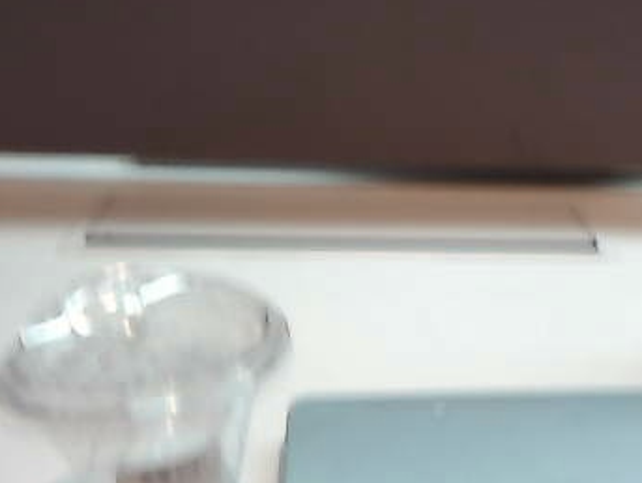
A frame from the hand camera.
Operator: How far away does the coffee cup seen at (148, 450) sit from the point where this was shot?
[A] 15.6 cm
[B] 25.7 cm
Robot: B
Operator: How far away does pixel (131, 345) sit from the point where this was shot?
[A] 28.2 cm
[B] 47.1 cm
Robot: A
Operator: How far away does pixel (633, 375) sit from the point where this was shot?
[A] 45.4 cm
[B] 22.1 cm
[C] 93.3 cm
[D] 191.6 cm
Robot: A
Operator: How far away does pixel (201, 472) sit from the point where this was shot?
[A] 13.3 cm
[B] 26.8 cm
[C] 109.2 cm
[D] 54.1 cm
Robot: B
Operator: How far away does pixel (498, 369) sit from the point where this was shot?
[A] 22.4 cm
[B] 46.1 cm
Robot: B
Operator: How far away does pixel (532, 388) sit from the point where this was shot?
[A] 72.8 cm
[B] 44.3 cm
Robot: B
